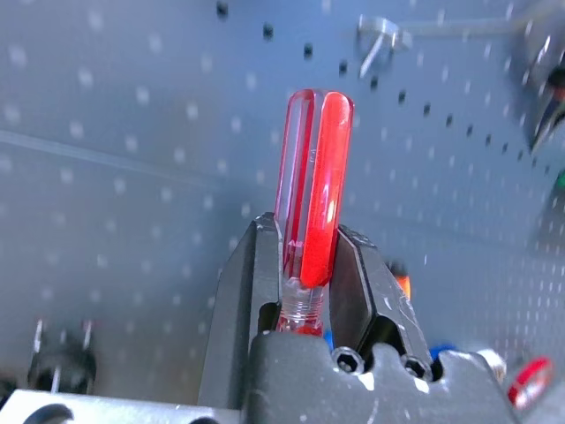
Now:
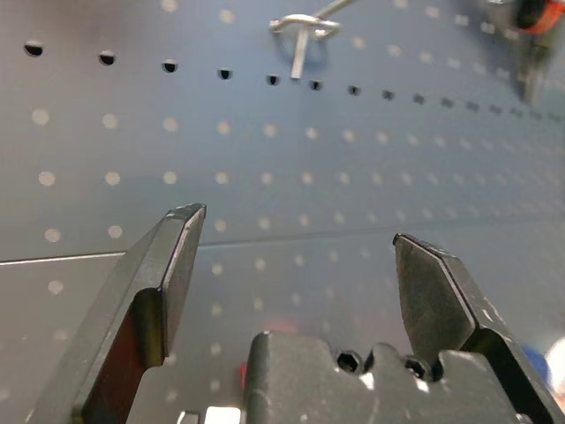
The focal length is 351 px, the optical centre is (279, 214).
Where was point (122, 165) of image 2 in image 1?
[201, 104]
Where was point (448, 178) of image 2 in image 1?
[447, 193]
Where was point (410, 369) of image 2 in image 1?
on the gripper
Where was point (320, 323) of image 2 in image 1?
hidden
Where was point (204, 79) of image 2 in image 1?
[290, 52]
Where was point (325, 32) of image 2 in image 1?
[397, 41]
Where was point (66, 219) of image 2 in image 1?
[142, 136]
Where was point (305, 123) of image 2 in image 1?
[355, 113]
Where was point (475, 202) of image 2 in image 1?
[460, 219]
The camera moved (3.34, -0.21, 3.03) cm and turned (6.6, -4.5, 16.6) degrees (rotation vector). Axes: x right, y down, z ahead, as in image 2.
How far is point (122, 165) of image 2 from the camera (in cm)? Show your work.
Match in image 1: (201, 104)
Lens distortion: small
Without the rotation = (201, 104) rotated by (-6.6, 4.5, -16.6) degrees = (210, 170)
Shift in x = 210 - 122 = 88 px
Pixels from centre = 210 - 279 = -69 px
Depth = (focal length * move right - pixels from centre * move ahead) / shift = (351 * 3.34 - (-69) * 3.03) / 88 = (1172.34 - (-209.07)) / 88 = 1381.41 / 88 = 15.7 cm
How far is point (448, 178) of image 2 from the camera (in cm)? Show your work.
Match in image 1: (447, 193)
Lens distortion: small
Without the rotation = (447, 193) rotated by (-6.6, 4.5, -16.6) degrees = (473, 180)
Shift in x = 473 - 448 = 25 px
Pixels from centre = 473 - 279 = 194 px
Depth = (focal length * move right - pixels from centre * move ahead) / shift = (351 * 3.34 - 194 * 3.03) / 25 = (1172.34 - 587.82) / 25 = 584.52 / 25 = 23.4 cm
